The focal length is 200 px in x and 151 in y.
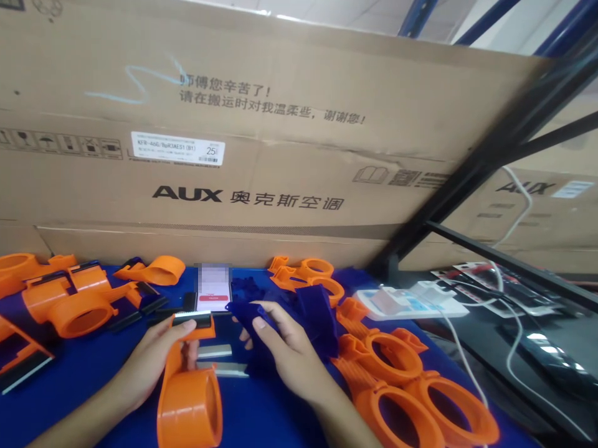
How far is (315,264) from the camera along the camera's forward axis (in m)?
0.579

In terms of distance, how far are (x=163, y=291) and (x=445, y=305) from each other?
0.631 m

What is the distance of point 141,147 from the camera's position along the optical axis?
247mm

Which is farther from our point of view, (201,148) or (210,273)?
(210,273)

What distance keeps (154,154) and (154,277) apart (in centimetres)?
33.4

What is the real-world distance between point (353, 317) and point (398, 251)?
0.259m

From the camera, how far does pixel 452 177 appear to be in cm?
52.3

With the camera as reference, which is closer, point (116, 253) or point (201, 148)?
point (201, 148)

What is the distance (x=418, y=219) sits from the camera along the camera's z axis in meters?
0.568

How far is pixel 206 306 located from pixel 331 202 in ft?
1.258

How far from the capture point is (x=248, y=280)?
0.474 meters

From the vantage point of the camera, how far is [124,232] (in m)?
0.336

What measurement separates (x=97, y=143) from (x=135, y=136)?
0.063 m

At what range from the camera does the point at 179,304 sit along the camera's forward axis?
359mm

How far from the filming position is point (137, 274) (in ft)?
1.160

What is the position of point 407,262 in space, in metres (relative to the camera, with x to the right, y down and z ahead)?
(0.290, 0.147, 0.723)

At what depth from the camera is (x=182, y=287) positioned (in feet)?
1.300

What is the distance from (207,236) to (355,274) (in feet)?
1.502

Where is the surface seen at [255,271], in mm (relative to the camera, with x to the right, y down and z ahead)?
(-111, 165, 513)

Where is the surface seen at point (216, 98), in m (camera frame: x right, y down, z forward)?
(-0.115, -0.241, 0.260)
